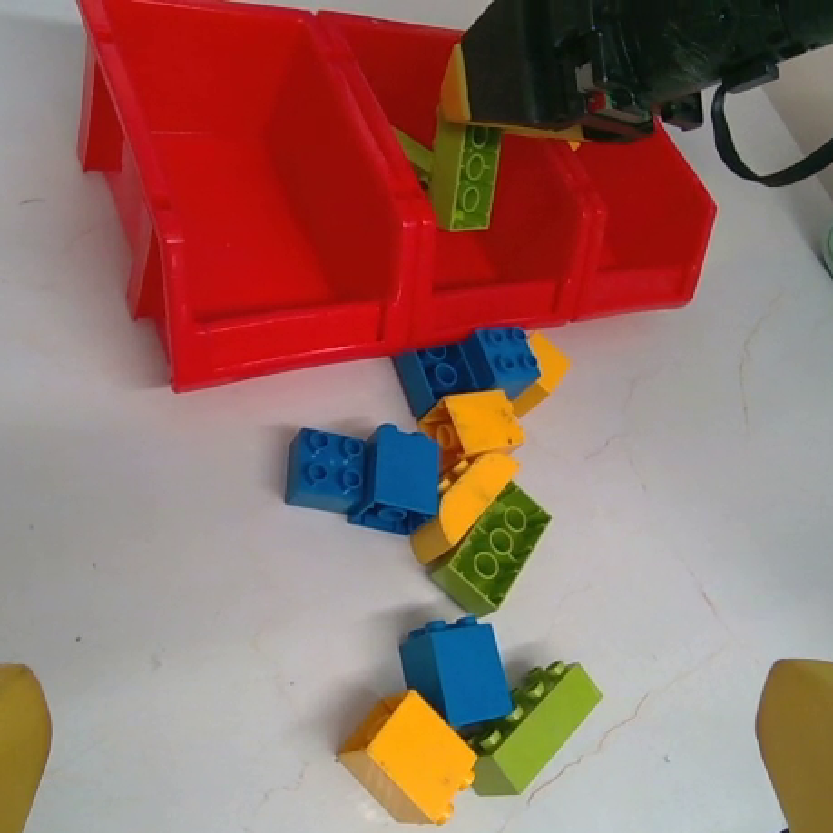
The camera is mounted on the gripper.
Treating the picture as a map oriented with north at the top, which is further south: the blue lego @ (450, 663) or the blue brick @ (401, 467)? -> the blue lego
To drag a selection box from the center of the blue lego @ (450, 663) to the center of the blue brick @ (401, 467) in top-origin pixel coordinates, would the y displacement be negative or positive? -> negative
